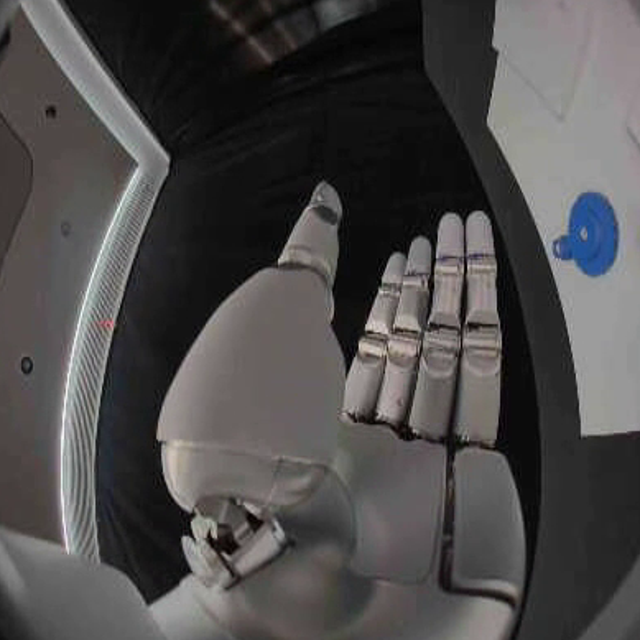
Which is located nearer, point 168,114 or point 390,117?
point 390,117

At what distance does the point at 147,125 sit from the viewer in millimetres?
1121

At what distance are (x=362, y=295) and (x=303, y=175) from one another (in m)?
0.511

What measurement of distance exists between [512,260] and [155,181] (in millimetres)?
2004

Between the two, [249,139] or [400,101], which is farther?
[249,139]

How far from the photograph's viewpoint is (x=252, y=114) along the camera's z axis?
3.697 feet

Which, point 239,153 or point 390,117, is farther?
point 239,153

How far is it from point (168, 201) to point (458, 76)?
5.264 ft

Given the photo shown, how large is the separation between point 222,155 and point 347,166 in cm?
81.5

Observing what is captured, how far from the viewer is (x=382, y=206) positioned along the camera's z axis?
27.95 inches

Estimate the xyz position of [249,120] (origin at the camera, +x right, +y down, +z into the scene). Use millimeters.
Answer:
(-453, -981, 1114)

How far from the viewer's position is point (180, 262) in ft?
3.196

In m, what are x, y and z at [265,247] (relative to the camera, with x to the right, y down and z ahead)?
(-0.210, -0.221, 0.818)

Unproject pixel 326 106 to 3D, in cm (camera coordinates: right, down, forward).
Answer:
(2.9, -88.7, 93.4)

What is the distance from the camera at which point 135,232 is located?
1.192 meters

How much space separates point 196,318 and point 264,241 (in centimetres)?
38.4

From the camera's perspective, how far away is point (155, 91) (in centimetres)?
95.1

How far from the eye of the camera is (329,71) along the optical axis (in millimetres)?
917

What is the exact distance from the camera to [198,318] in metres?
0.843

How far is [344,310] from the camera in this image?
0.669 metres

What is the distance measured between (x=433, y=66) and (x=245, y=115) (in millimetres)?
1225
